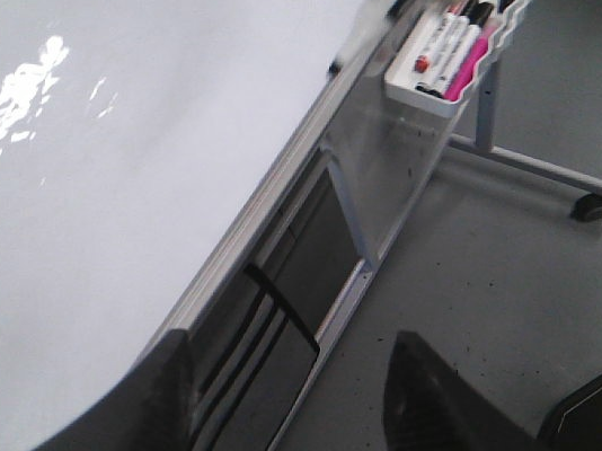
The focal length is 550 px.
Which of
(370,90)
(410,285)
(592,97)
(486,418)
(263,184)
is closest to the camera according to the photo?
(486,418)

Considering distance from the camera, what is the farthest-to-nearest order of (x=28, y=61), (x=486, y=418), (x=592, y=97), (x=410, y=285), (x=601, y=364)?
(x=592, y=97), (x=410, y=285), (x=601, y=364), (x=28, y=61), (x=486, y=418)

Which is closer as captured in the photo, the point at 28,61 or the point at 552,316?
the point at 28,61

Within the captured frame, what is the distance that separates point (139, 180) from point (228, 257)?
7.9 centimetres

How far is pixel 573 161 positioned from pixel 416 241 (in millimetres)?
395

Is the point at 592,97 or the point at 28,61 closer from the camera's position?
the point at 28,61

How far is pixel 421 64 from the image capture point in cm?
59.7

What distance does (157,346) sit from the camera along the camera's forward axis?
0.331 ft

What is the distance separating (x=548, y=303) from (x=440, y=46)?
2.414ft

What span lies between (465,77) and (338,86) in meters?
0.22

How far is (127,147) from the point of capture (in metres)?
0.34

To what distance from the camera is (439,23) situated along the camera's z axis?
619mm

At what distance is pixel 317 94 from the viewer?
0.42m

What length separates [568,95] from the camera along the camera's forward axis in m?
1.35

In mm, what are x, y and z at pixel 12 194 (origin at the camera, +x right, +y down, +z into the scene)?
(-159, -17, 306)

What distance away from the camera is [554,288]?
1.16 meters

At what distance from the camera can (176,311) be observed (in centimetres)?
36.1

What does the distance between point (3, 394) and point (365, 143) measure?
42.0 cm

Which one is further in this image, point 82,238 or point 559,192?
point 559,192

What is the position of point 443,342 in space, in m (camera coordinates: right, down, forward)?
(0.292, 0.238, 1.155)

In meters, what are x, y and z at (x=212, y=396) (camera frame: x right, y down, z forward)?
(-0.079, 0.153, 0.502)

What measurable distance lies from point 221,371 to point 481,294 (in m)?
0.82

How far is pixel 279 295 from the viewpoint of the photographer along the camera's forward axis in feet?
1.78
